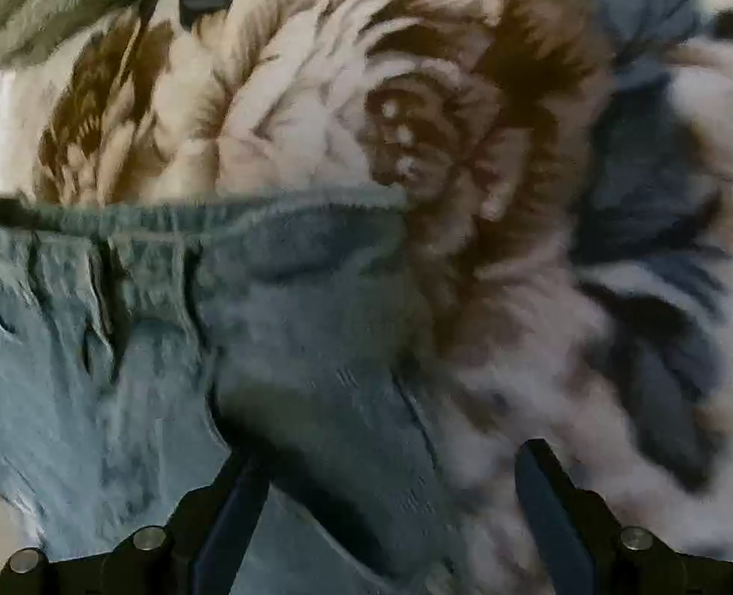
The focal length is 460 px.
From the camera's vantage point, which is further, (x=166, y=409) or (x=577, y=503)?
(x=166, y=409)

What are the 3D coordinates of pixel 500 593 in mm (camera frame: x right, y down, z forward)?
(37, 84, 107)

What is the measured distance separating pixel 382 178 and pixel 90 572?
0.347 ft

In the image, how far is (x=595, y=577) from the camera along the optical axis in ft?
0.19

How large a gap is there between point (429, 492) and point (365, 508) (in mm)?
18

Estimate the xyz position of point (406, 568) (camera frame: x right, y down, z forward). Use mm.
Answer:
(11, 76, 113)

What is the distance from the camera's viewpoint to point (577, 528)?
0.07m

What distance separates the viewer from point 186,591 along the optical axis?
0.196ft

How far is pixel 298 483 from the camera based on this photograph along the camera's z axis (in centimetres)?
12.0

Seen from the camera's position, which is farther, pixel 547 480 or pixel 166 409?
pixel 166 409

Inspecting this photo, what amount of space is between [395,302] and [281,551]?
8.2cm

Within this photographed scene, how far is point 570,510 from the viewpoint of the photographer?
7.4 cm

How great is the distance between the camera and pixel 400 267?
0.357 feet

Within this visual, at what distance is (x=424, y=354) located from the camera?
0.370 feet

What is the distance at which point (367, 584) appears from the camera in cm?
11.6

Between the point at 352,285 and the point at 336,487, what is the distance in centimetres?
5.4

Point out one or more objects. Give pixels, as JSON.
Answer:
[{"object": "pants", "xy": [275, 358]}]
